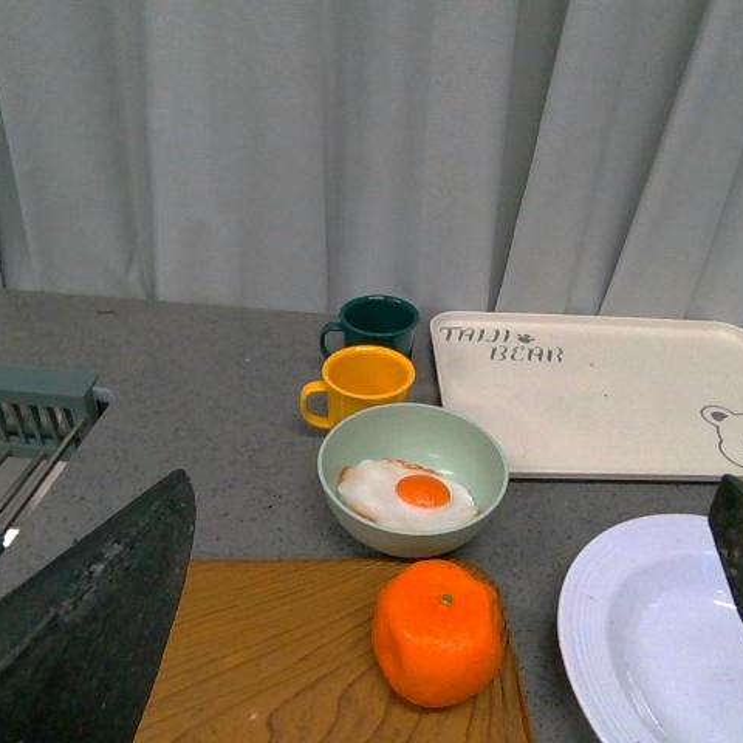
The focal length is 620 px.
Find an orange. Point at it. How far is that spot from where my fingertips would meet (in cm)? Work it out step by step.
Where the fingertips would meet: at (453, 492), depth ~ 10.2 cm
Orange: at (438, 618), depth ~ 32.0 cm
Forward = object depth - fingertip depth = 32.0 - 10.2 = 21.8 cm
Right of the fingertips ~ 1.5 cm
Down from the fingertips ~ 10.5 cm
Straight-line distance = sqrt(forward**2 + right**2 + down**2) = sqrt(21.8**2 + 1.5**2 + 10.5**2) = 24.2 cm
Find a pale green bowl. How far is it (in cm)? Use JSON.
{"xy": [431, 437], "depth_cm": 49.3}
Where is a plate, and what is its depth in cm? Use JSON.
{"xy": [582, 398], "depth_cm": 61.1}
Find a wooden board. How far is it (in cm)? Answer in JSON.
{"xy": [270, 658], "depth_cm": 35.4}
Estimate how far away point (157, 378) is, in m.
0.611
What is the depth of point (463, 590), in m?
0.333
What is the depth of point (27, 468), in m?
0.588
